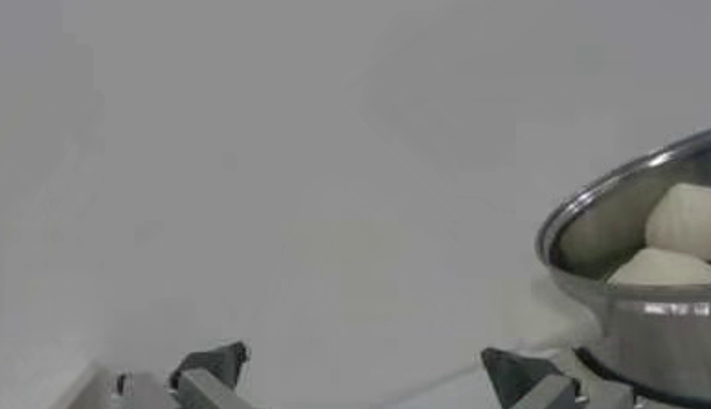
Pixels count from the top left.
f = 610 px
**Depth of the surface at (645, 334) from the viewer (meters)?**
0.328m

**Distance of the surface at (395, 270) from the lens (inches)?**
28.9in

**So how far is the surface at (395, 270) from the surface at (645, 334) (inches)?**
16.6in

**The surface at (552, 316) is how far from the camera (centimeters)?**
38.1cm

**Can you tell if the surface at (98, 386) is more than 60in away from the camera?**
no

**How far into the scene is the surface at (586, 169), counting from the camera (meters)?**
0.715m

